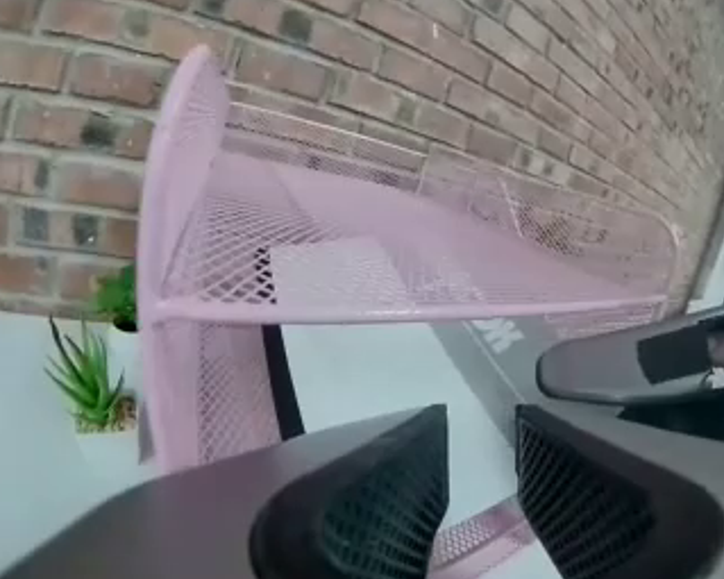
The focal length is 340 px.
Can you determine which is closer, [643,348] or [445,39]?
[643,348]

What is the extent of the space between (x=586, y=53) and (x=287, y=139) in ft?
2.12

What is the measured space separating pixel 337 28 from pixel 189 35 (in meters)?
0.18

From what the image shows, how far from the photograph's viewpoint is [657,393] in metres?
0.09

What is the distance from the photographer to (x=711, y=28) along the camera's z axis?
63.1 centimetres

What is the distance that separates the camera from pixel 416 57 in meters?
0.42

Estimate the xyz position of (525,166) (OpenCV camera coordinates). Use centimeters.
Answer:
(31.2, -24.1, 58.7)

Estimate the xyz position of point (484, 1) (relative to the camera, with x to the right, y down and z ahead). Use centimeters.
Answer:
(16.5, -46.1, 40.7)

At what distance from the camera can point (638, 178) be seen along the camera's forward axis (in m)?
0.78

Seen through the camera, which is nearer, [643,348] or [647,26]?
[643,348]

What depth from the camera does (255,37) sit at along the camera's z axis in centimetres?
35.4

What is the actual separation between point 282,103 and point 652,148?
3.537ft

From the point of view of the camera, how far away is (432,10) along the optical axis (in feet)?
1.30

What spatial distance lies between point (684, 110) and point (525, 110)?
0.90m

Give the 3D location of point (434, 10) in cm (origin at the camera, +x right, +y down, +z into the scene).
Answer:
(8.0, -40.5, 39.6)

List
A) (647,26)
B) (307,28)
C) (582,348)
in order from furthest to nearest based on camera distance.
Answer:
(647,26) > (307,28) > (582,348)

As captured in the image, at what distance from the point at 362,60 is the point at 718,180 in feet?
6.93

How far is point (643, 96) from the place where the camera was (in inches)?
24.99

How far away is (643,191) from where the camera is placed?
0.81 metres

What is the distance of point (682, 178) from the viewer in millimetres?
918

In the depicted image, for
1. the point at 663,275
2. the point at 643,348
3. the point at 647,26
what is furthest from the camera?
the point at 647,26

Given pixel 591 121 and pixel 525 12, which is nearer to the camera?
pixel 525 12

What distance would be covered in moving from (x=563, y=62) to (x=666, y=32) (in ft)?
1.83
